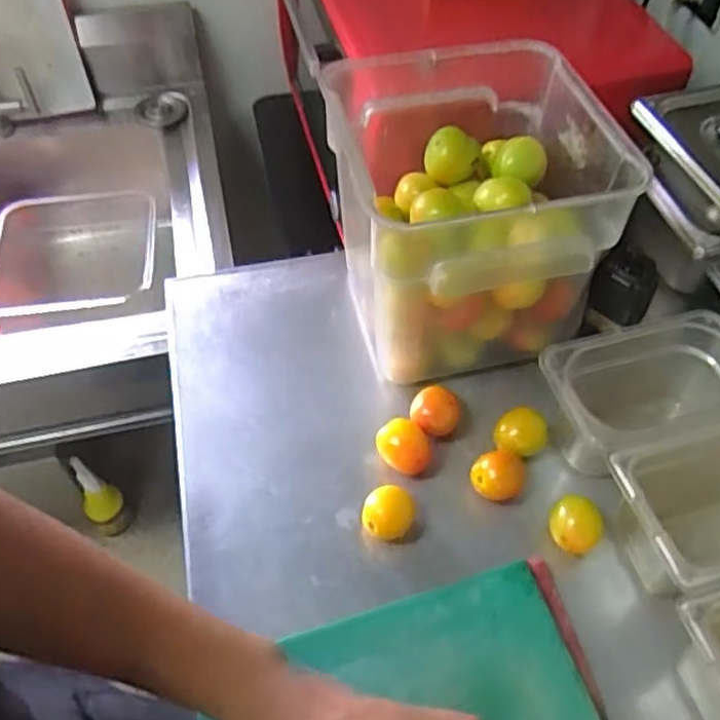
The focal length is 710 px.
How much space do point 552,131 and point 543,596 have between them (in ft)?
1.295

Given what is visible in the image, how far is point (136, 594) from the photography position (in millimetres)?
442

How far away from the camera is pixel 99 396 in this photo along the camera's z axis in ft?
3.157

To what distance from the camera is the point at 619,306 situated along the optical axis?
0.645 m

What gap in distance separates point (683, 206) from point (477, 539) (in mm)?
382

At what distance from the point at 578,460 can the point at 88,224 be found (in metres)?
0.829

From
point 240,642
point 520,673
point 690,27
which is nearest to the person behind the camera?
point 240,642

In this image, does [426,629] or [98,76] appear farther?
[98,76]

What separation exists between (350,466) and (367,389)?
8.3cm

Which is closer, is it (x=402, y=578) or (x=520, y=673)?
(x=520, y=673)

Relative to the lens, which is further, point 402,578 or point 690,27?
point 690,27

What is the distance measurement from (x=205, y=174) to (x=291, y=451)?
2.427 feet

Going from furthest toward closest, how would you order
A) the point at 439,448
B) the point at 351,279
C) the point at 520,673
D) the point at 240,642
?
the point at 351,279, the point at 439,448, the point at 520,673, the point at 240,642

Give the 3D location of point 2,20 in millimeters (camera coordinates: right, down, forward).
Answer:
(-540, -514, 1039)

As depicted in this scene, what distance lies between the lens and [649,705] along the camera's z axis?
0.558 metres

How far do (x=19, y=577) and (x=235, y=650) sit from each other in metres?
0.134

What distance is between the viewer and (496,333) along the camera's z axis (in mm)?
626

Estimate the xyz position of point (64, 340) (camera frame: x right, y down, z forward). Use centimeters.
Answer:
(-37.1, -2.6, 89.3)

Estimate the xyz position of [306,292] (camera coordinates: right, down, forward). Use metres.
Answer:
(-0.056, -0.073, 0.743)

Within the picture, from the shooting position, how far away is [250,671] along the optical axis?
44.1 centimetres

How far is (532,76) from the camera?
0.633 m

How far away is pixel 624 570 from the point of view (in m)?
0.569

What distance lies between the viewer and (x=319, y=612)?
556mm
